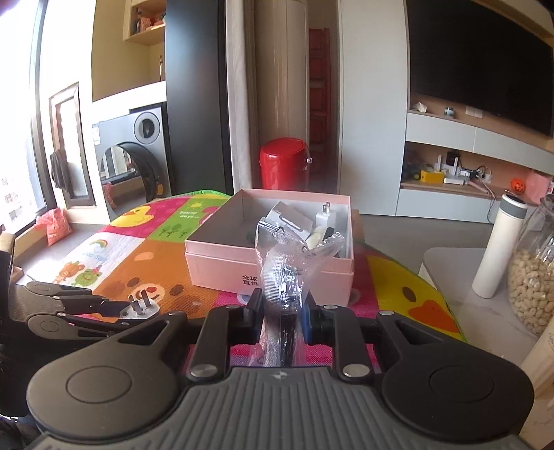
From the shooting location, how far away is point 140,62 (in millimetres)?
1499

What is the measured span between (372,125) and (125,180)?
5.158 ft

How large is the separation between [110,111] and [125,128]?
0.680 feet

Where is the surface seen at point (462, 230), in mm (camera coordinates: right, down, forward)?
(1348, -27, 1577)

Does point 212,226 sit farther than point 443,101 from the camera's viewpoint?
No

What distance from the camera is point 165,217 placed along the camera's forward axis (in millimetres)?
513

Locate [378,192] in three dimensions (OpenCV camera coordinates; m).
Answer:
(0.672, -0.286, 1.683)

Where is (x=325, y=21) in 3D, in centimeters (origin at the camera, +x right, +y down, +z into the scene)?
(32.2, -155.5, 139.2)

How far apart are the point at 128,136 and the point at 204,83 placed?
21.76 inches

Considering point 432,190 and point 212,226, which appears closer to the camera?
point 212,226

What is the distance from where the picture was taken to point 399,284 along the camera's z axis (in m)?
0.322

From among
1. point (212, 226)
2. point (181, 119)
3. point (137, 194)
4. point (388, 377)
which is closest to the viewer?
point (388, 377)

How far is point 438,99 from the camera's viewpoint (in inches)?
55.15

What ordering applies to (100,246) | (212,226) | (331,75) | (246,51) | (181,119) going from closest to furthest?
(212,226) < (100,246) < (246,51) < (181,119) < (331,75)

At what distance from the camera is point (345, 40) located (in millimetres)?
1245

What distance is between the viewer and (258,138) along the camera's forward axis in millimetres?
1428

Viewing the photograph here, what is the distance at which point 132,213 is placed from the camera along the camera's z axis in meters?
0.535

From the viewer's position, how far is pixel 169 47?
100.0 centimetres

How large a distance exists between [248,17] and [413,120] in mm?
1184

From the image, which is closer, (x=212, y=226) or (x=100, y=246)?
(x=212, y=226)

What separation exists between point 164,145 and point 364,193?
4.282 feet

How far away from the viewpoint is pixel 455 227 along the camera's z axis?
161.3 cm

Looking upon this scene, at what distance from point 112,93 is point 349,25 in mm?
1657
